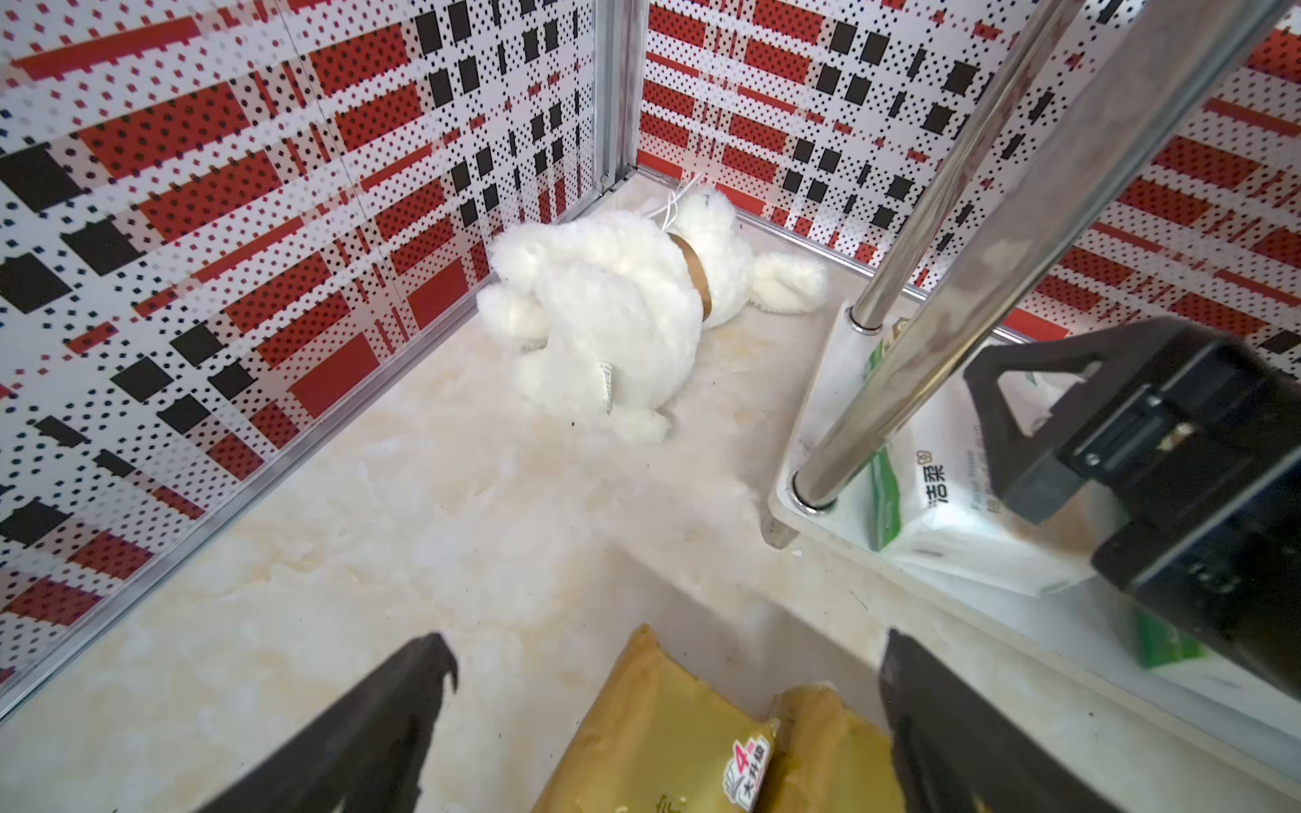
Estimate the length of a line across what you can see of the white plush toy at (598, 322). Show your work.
Physical size ≈ 21.4 cm
Opposite edges: (520, 390), (733, 208)
Size in pixels = √((733 − 520)² + (390 − 208)²) = 280 px
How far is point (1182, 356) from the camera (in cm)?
12.6
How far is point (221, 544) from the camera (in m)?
0.281
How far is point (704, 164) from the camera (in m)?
0.573
